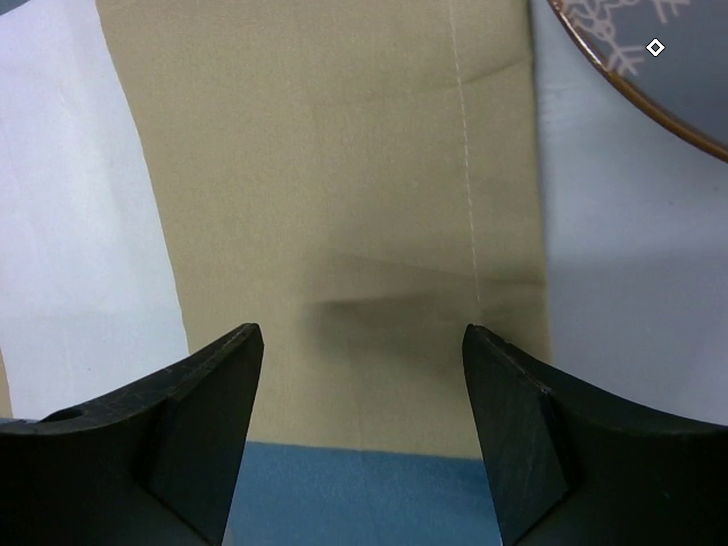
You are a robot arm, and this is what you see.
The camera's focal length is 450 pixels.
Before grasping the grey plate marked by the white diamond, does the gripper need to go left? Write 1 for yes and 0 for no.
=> 0
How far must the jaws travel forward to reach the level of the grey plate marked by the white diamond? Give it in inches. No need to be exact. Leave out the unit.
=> 1
